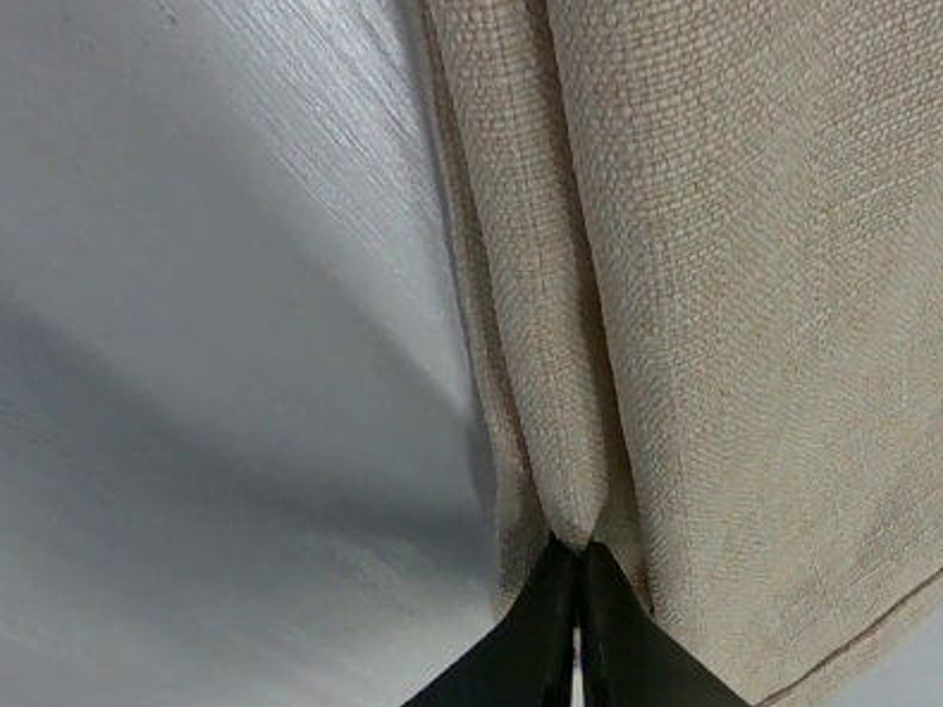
**Question:** how much to nudge the hand left or right for the napkin at column 903, row 237
Use centimetres. Tell me briefly.
**Answer:** Maybe 4.6 cm to the right.

**Question:** how far from the cloth at column 574, row 519 are the gripper tips right now
Use centimetres. Tell me briefly.
**Answer:** approx 1.4 cm

